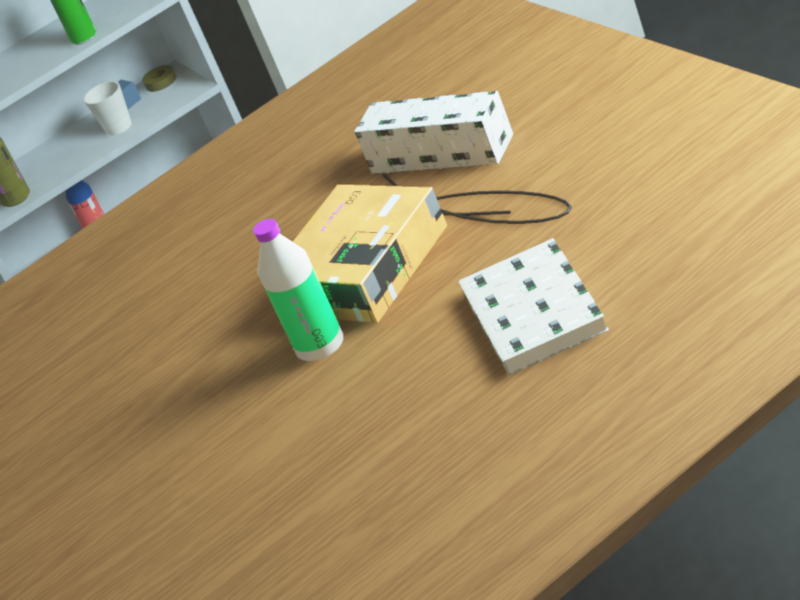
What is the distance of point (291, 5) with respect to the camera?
371.8cm

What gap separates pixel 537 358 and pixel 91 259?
83.3 centimetres

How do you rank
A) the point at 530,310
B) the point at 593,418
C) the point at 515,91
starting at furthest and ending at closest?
the point at 515,91
the point at 530,310
the point at 593,418

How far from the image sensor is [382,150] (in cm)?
275.8

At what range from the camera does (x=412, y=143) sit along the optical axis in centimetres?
273.0

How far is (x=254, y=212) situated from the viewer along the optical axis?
9.251 feet

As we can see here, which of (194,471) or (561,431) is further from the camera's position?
(194,471)

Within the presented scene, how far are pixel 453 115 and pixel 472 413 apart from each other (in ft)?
1.833

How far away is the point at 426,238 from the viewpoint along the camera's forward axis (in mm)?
2583

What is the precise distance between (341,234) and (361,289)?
12.7cm

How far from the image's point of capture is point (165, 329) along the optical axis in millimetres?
2657

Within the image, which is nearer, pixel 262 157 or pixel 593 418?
pixel 593 418

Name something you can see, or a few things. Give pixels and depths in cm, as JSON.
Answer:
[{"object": "bottle", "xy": [296, 294], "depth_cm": 242.3}]

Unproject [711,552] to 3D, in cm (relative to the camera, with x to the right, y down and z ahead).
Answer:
(47.9, 38.8, 299.5)

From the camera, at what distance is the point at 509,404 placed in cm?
228.4

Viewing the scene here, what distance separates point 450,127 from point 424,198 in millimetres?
158

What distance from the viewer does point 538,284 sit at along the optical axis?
2.411m

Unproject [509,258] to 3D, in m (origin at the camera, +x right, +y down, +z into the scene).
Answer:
(0.139, -0.053, 2.475)
